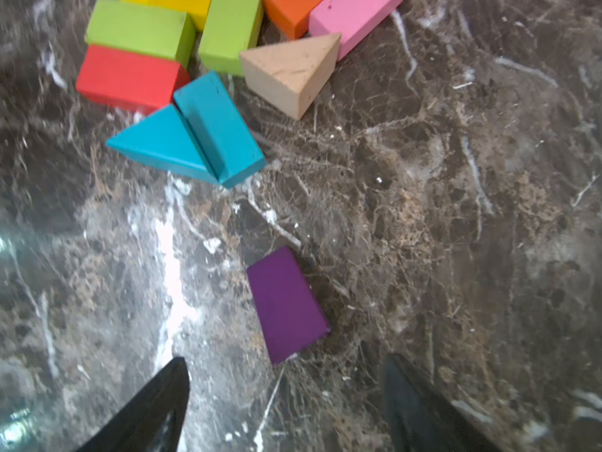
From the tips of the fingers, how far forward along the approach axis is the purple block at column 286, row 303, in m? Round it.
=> 0.03 m
